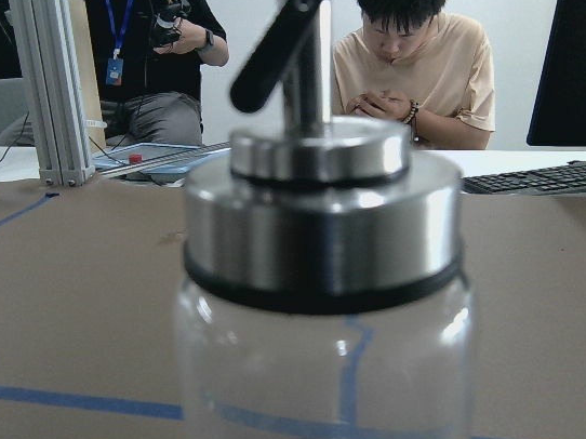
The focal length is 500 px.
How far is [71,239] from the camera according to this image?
0.497m

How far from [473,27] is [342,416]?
1.290m

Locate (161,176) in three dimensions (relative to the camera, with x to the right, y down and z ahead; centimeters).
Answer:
(-27.1, -8.8, 102.4)

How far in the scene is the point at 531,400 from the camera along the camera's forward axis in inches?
10.71

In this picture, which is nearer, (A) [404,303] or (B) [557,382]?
(A) [404,303]

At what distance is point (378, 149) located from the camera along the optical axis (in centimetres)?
8.0

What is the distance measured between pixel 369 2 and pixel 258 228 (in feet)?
3.804

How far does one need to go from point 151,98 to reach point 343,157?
5.436 feet

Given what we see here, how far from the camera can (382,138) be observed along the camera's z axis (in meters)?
0.080

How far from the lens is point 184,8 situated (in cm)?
132.3

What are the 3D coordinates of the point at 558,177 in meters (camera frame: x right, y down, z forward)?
(0.496, -0.078, 0.943)

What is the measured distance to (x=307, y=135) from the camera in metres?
0.081

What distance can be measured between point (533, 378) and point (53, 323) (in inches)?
12.32

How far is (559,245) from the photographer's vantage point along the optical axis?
0.460m

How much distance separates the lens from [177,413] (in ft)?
0.874

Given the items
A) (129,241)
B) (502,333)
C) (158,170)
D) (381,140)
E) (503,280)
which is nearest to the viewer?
(381,140)

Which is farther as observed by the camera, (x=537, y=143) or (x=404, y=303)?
(x=537, y=143)

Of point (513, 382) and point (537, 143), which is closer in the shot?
point (513, 382)

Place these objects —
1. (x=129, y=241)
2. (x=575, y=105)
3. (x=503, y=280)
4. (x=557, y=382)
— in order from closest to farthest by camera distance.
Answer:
(x=557, y=382) → (x=503, y=280) → (x=129, y=241) → (x=575, y=105)

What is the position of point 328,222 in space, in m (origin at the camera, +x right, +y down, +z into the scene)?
(0.005, 0.000, 0.076)

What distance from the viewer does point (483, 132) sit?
1.288 meters

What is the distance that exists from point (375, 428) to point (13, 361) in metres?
0.242

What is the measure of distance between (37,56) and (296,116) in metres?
0.631
